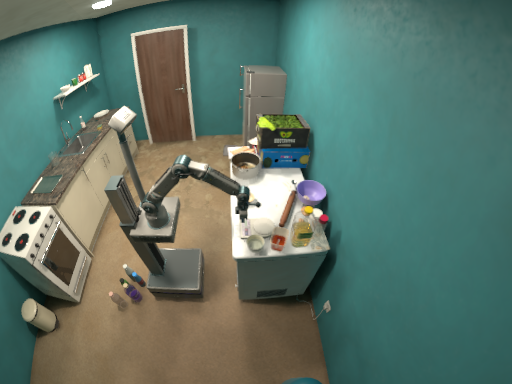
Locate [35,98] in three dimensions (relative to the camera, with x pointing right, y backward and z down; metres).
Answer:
(-2.461, -1.451, -1.043)

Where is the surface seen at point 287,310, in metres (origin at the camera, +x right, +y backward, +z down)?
(0.290, -1.841, 1.089)

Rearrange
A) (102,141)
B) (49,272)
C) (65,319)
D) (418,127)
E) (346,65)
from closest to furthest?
(418,127), (346,65), (49,272), (65,319), (102,141)

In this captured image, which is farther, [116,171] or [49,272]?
[116,171]

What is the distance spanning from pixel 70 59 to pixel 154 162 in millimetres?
2164

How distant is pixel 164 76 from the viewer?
9.871 ft

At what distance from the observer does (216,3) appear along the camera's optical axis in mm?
2439

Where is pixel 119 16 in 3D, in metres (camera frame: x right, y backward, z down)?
(-2.148, -2.264, -2.761)

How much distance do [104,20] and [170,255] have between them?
374.1cm

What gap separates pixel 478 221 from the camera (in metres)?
0.42

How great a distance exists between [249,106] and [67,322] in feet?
11.11

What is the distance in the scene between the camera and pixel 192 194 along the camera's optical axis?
2.89 meters

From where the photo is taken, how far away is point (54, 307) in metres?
1.49

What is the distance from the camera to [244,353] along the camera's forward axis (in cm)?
153.2

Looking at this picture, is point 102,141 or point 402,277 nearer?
point 402,277

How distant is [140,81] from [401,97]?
3.63 m

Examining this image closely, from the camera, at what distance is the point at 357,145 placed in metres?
1.16

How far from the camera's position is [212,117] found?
3796 millimetres

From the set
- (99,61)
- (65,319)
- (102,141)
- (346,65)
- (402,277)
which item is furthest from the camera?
(99,61)

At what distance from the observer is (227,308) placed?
1833 millimetres

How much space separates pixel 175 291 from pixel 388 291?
5.333 ft

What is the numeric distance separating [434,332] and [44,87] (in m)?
3.74

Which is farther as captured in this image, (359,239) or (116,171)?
(116,171)
